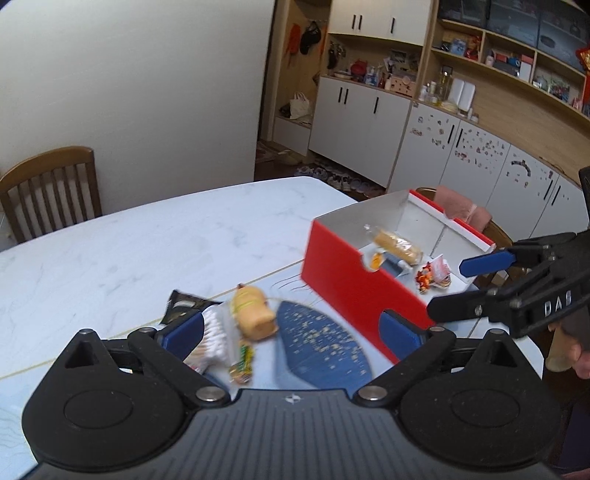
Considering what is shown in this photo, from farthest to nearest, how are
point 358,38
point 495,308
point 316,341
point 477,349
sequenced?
point 358,38
point 316,341
point 495,308
point 477,349

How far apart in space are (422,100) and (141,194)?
1.996 metres

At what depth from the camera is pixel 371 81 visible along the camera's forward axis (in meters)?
2.216

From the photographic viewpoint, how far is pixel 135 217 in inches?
19.48

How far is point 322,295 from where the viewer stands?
1.321 ft

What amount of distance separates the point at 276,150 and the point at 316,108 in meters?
0.719

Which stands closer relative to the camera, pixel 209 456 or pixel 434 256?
pixel 209 456

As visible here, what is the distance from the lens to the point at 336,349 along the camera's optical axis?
336 mm

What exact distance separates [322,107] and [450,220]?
2.356 m

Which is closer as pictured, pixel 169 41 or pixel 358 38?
pixel 169 41

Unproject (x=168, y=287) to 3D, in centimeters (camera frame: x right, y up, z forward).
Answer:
(-18.2, -6.1, 37.6)

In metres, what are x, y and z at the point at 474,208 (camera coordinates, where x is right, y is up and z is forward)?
(0.550, 0.112, 0.701)

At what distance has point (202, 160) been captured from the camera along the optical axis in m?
1.262

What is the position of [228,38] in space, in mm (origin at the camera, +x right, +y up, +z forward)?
(-290, 934, 963)

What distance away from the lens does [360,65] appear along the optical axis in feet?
7.357

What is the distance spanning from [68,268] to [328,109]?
254.5 centimetres

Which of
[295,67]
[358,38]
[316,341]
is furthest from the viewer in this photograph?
[295,67]

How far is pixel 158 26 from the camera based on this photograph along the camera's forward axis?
2.421 feet

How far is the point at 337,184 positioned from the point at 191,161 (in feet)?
5.046

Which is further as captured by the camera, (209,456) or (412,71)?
(412,71)

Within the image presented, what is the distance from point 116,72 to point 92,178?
1.412ft

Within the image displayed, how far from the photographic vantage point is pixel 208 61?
38.68 inches

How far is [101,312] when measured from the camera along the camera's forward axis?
12.30 inches
